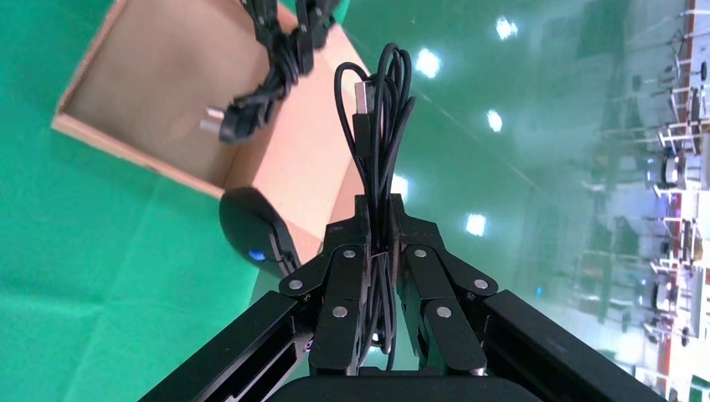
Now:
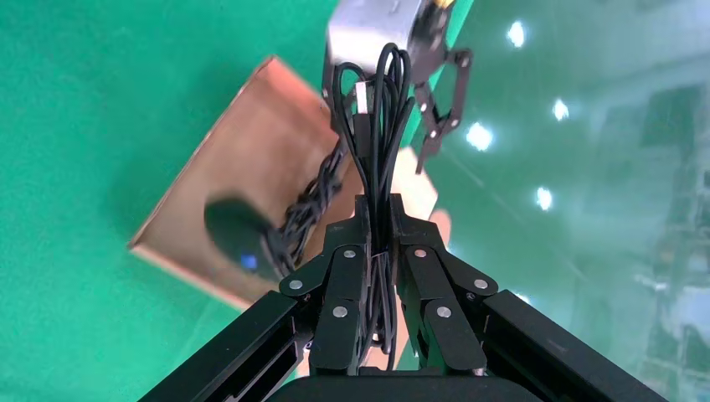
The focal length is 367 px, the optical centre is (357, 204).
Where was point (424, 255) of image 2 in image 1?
on the gripper
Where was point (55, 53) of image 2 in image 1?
out of view
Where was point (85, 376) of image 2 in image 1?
[36, 253]
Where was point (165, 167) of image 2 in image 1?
[77, 38]
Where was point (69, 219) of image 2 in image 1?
out of view
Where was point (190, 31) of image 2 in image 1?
out of view
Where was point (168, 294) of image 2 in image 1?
[108, 173]
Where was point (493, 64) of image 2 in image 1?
out of view
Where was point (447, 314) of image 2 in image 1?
on the gripper
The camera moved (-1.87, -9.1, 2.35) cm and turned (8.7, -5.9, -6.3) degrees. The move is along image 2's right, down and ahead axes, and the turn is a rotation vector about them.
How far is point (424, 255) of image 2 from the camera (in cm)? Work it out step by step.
In image 1: it moves with the camera, so can't triangulate
Estimated depth ≈ 11.3 cm
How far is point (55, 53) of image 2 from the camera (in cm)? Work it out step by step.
In image 1: out of view, so can't triangulate
Estimated depth ≈ 32.2 cm
